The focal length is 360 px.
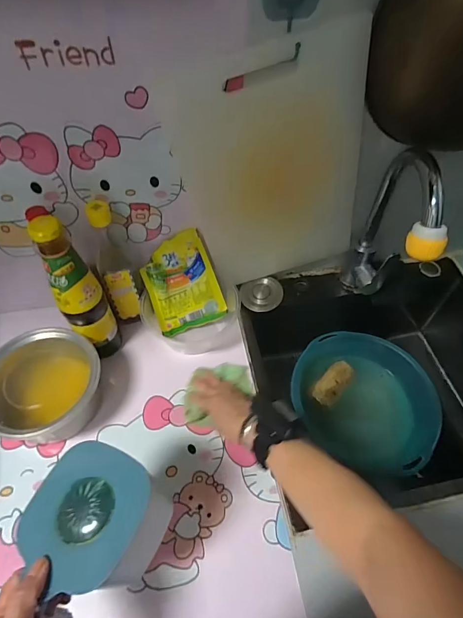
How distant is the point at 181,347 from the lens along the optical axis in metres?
0.636

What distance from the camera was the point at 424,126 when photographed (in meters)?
0.466

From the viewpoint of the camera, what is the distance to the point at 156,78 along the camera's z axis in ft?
1.379

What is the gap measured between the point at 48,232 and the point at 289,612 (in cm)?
53.6

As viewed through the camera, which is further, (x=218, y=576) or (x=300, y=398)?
(x=300, y=398)

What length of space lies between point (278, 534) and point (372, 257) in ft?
1.578

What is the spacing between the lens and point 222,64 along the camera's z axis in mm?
422

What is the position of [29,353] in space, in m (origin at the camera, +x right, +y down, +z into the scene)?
(-0.298, 0.066, 0.538)

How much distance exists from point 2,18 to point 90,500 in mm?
472

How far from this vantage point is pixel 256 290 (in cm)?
69.5

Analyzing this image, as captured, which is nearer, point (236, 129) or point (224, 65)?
point (224, 65)

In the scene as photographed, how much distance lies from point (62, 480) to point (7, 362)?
0.240 metres

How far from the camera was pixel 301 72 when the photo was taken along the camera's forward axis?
17.06 inches

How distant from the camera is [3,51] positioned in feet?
1.238

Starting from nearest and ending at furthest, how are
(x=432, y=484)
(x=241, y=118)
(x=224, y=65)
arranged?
(x=224, y=65), (x=241, y=118), (x=432, y=484)

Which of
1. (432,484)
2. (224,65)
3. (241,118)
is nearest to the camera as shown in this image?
(224,65)

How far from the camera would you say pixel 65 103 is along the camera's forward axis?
42.6 cm

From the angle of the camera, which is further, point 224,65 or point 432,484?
point 432,484

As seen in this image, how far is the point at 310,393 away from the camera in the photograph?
28.50 inches

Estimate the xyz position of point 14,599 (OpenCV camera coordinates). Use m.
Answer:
(-0.170, 0.228, 0.287)

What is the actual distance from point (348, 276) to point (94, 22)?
0.553 meters

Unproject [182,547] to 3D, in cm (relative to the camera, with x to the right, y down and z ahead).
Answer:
(-6.3, 30.8, 46.9)

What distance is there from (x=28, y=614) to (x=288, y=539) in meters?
0.307
